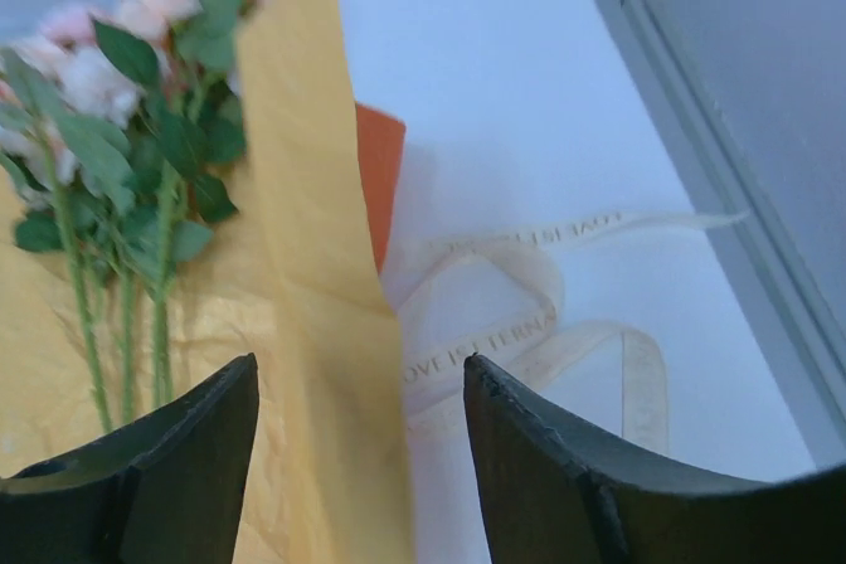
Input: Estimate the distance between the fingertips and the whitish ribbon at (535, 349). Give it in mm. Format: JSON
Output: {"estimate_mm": 206}
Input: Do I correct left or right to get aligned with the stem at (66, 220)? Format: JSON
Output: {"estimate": "left"}
